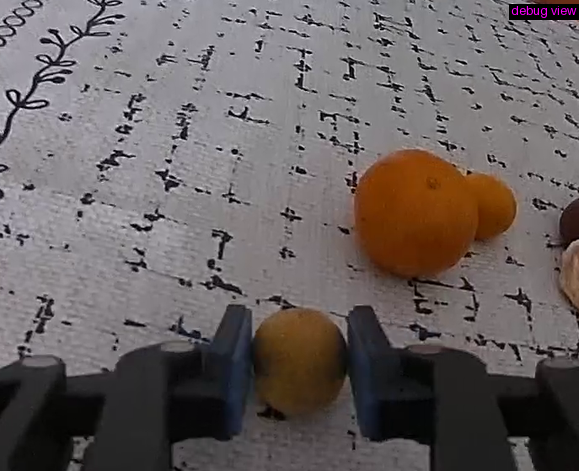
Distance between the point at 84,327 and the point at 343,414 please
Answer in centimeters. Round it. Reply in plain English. I'd say 7 cm.
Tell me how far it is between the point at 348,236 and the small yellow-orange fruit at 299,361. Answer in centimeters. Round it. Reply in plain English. I get 9 cm.
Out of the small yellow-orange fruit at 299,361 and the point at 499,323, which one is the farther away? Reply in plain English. My answer is the point at 499,323.
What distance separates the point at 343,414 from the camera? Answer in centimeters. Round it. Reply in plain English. Somewhere near 17 cm.
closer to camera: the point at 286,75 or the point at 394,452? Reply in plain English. Pretty sure it's the point at 394,452.
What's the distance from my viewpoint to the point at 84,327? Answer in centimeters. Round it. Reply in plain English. Depth: 16 cm.
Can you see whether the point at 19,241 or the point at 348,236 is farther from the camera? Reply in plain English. The point at 348,236 is more distant.
